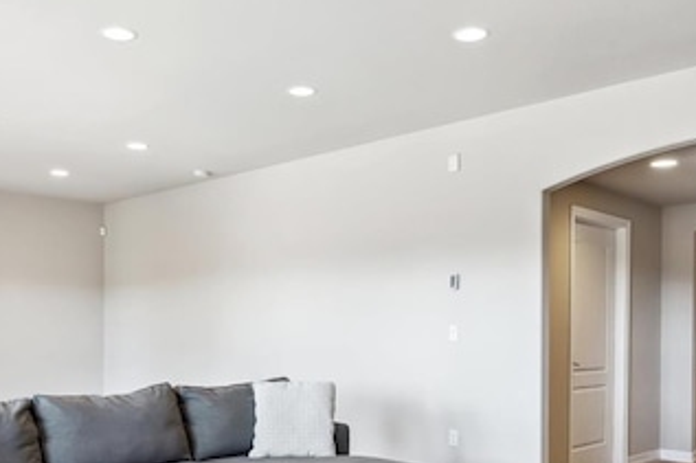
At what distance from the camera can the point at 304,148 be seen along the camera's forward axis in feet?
19.7

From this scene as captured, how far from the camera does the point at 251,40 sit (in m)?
3.77

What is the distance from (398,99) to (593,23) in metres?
1.44

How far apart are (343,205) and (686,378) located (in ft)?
11.7

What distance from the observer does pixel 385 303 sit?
18.4 ft

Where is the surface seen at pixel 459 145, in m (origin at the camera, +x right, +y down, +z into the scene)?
(0.78, -0.59, 5.29)

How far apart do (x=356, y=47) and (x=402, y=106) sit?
3.57ft

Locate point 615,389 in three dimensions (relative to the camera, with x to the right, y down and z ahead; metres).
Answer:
(2.26, 1.35, 6.16)

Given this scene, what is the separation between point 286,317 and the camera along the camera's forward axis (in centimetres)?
633

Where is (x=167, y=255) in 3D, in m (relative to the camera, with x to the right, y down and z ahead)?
(-1.93, 0.27, 7.65)

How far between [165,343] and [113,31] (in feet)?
14.9

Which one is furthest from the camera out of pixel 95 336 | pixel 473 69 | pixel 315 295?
pixel 95 336

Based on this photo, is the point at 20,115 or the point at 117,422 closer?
the point at 117,422

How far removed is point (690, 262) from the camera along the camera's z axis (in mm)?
6913

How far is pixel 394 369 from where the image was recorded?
18.0 feet

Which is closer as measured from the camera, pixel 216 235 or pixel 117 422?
pixel 117 422

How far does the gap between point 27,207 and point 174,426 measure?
5.13m

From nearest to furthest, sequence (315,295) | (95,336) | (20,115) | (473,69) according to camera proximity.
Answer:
(473,69) → (20,115) → (315,295) → (95,336)

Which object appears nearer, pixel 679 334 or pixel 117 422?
pixel 117 422

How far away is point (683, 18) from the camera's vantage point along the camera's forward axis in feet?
11.7

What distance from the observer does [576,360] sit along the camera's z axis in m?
5.75

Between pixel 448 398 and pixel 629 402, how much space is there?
6.62 ft

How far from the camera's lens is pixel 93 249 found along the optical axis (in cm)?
848
